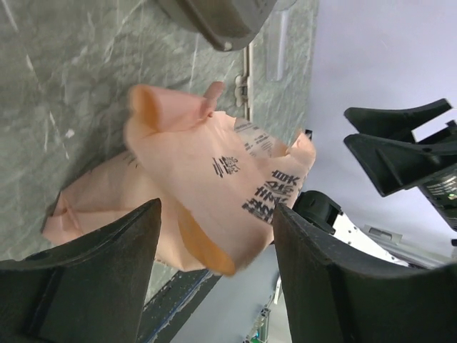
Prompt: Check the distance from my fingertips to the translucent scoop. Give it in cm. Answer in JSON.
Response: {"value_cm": 36.6}

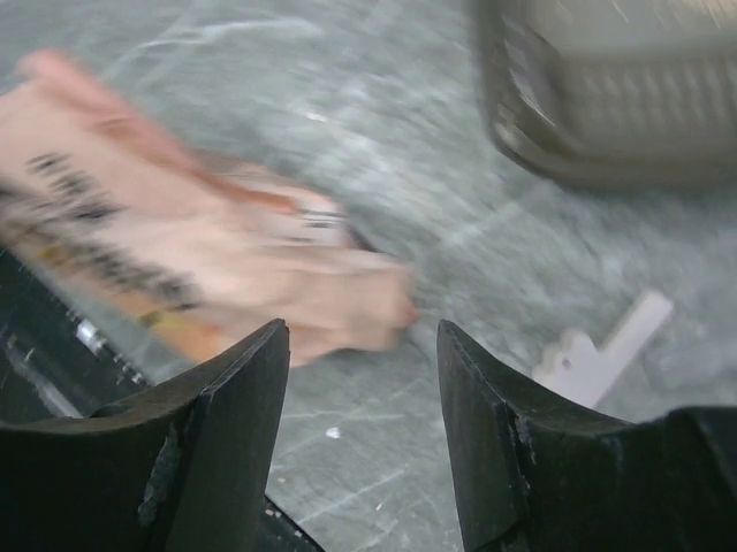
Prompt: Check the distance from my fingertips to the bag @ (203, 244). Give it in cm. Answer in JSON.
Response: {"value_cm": 7.9}

